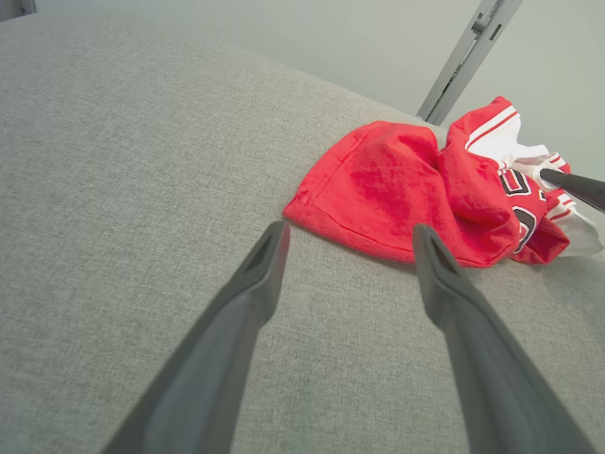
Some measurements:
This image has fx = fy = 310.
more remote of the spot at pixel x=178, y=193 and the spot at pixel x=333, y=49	spot at pixel x=333, y=49
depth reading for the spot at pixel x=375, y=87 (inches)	29.0
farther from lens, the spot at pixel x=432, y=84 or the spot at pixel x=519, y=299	spot at pixel x=432, y=84
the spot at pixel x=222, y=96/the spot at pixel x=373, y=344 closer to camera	spot at pixel x=373, y=344
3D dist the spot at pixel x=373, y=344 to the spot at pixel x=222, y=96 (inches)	10.1
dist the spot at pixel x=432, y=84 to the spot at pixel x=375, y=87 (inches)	5.5
